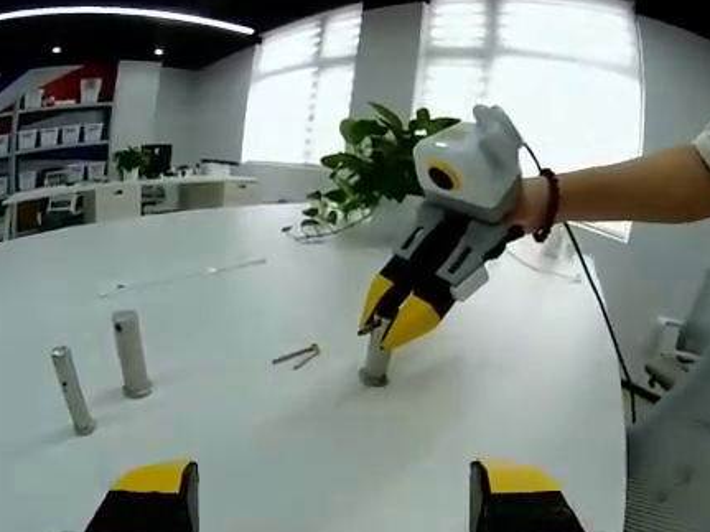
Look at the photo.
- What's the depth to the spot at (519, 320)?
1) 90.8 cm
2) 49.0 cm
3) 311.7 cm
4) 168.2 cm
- 2)
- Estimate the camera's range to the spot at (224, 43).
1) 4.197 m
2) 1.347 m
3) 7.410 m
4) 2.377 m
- 1)
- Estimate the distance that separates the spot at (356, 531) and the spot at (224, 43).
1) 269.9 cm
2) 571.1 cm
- 2)
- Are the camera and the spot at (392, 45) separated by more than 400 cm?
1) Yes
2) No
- 2)
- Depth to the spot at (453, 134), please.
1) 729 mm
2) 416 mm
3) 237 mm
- 3)
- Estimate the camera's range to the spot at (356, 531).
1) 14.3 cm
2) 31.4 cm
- 1)
